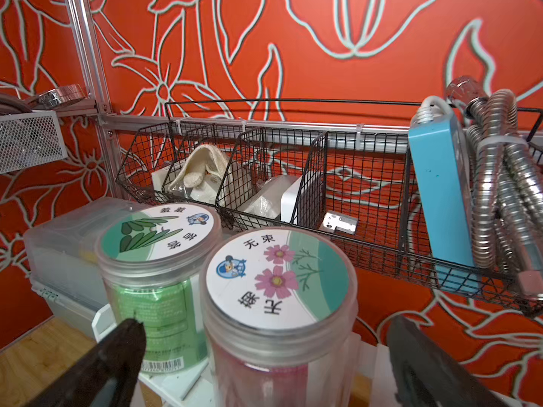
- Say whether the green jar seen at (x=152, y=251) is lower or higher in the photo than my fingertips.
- Higher.
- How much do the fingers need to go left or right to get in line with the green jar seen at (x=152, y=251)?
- Left by 7 centimetres.
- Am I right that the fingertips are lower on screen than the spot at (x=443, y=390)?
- No.
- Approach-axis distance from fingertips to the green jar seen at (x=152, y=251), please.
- 6 centimetres.
